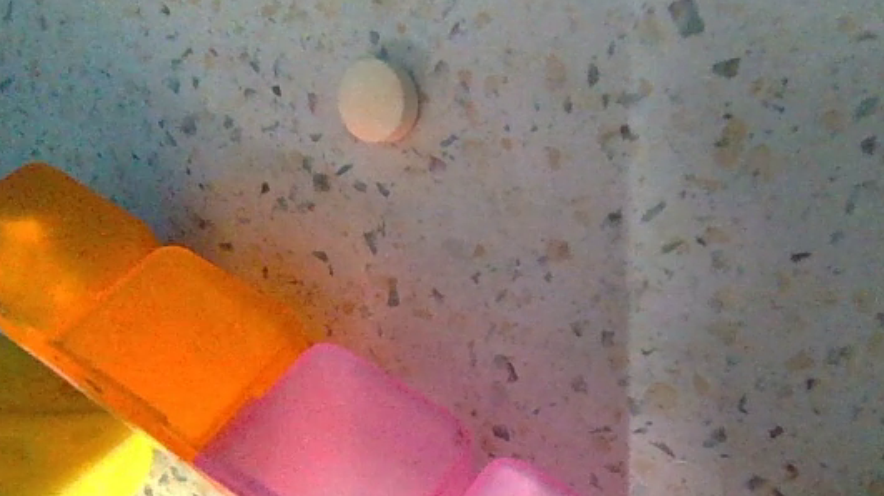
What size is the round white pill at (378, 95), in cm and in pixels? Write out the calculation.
Real span ≈ 1.1 cm
Edges: (378, 60), (378, 142)
Span in the image = 142 − 60 = 82 px
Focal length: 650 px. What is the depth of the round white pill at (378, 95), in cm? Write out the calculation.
Distance = focal length × real span ÷ span in the image = 650 × 1.1 ÷ 82 = 8.7 cm
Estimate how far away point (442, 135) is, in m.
0.093
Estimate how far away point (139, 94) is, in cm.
11.3
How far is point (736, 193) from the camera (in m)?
0.079
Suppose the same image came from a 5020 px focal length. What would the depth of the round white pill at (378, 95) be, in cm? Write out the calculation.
Distance = focal length × real span ÷ span in the image = 5020 × 1.1 ÷ 82 = 67.3 cm
